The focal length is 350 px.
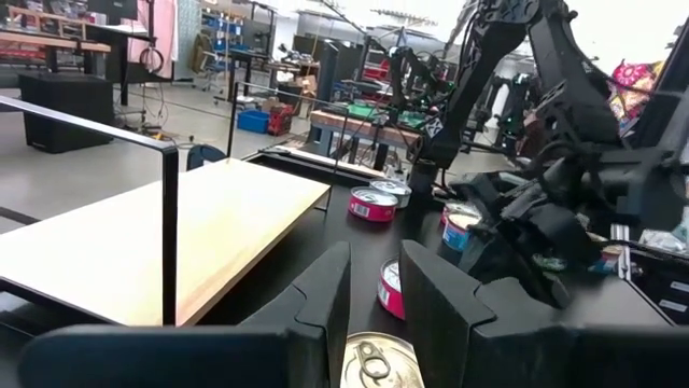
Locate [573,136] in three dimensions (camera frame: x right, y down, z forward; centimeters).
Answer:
(24.4, -6.6, 37.3)

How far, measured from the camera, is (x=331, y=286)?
7.3 centimetres

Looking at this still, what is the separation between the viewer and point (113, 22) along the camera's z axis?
3.56m

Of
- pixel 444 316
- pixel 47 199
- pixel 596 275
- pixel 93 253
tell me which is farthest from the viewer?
pixel 47 199

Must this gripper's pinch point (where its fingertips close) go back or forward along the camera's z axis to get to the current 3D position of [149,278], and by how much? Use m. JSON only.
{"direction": "forward", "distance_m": 0.181}

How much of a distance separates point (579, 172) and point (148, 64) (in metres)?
4.49

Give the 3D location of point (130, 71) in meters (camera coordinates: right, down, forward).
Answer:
(-2.365, -1.382, 3.790)

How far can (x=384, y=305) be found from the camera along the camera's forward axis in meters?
0.39

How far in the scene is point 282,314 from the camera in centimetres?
6.2

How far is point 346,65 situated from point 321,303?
300.8 cm

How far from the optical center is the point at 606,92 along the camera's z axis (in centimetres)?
41.5

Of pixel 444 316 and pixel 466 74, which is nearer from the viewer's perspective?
pixel 444 316

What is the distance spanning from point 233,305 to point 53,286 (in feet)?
0.47

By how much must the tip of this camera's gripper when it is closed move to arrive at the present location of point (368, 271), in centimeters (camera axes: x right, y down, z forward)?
(1.9, 7.6, 34.3)

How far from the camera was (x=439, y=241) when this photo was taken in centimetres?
58.7

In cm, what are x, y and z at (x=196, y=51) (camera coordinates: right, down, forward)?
(-174.4, -170.3, 402.9)

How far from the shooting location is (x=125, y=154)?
3.16 m

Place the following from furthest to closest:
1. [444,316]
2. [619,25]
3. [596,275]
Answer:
[619,25]
[596,275]
[444,316]

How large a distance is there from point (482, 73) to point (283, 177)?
0.39 meters

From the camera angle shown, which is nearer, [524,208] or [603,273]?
[524,208]

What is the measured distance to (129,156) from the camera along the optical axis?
10.241 ft

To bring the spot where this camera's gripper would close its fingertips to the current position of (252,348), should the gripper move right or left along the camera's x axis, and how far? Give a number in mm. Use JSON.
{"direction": "left", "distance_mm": 19}

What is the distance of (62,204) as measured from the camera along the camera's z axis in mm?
2162

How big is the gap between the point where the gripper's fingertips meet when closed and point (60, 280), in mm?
282

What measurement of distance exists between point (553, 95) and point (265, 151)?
618 millimetres

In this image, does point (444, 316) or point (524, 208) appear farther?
point (524, 208)

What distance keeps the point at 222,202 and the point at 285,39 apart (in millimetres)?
3805
